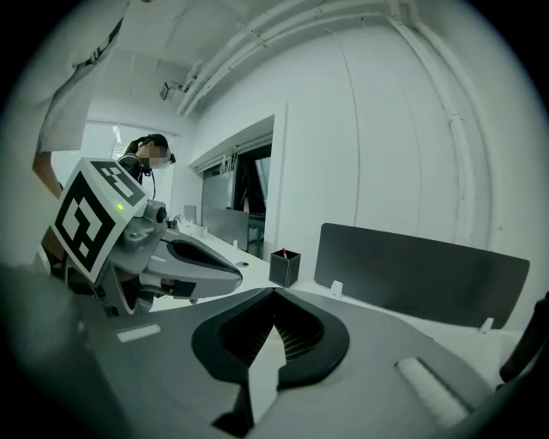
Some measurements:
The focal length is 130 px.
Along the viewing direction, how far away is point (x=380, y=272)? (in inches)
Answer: About 12.2 inches
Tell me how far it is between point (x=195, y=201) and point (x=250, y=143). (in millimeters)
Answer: About 1668 millimeters
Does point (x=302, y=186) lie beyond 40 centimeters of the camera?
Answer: Yes
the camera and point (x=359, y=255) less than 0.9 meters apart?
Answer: Yes
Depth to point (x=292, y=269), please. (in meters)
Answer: About 0.444 meters
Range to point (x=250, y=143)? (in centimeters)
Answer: About 122.6 centimeters
